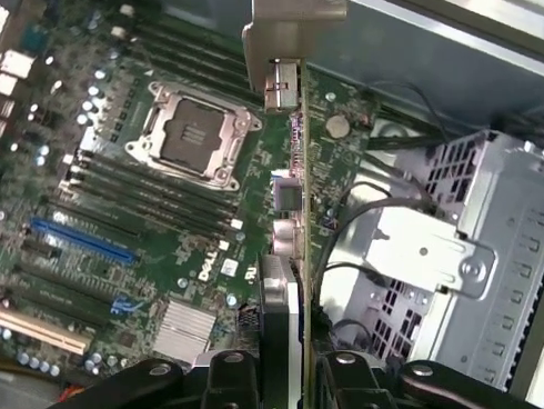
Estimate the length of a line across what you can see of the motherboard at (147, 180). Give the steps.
Real size: about 31.1 cm
Opposite edges: (69, 368), (210, 31)
Apparent size = sqrt((210 - 69)^2 + (368 - 31)^2) = 365 px
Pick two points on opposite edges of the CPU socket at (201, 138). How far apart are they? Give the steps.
Real size: about 8.3 cm
Opposite edges: (147, 118), (238, 152)
Apparent size = sqrt((238 - 147)^2 + (152 - 118)^2) = 97 px
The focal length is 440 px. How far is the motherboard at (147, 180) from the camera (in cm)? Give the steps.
Distance from the camera = focal length * real size / apparent size = 440 * 31.1 / 365 = 37.5 cm
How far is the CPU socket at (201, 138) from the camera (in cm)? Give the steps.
Distance from the camera = focal length * real size / apparent size = 440 * 8.3 / 97 = 37.6 cm
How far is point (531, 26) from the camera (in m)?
0.416
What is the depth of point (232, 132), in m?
0.374
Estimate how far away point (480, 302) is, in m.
0.299
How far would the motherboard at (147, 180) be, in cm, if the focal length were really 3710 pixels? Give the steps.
Distance from the camera = focal length * real size / apparent size = 3710 * 31.1 / 365 = 316.1 cm
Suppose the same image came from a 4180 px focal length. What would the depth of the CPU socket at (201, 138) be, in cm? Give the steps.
Distance from the camera = focal length * real size / apparent size = 4180 * 8.3 / 97 = 357.7 cm
